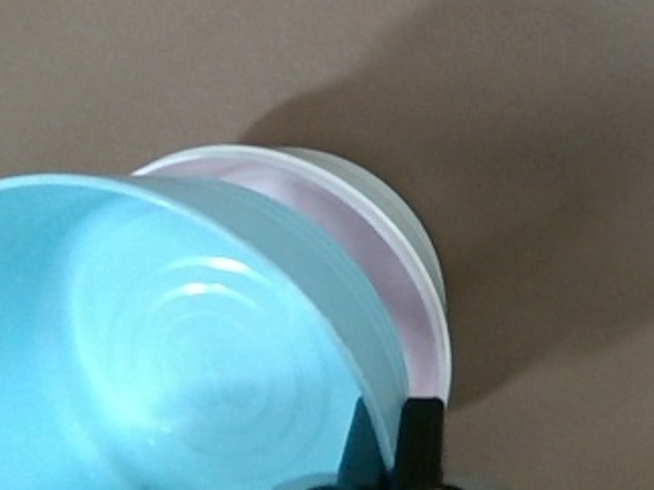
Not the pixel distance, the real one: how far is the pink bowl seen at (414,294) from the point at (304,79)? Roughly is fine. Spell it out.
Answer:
Eighty-one millimetres.
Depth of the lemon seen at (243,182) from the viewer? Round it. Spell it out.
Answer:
Not visible.
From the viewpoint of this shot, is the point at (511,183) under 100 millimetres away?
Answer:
No.
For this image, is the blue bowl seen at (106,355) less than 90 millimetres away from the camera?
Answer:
No.
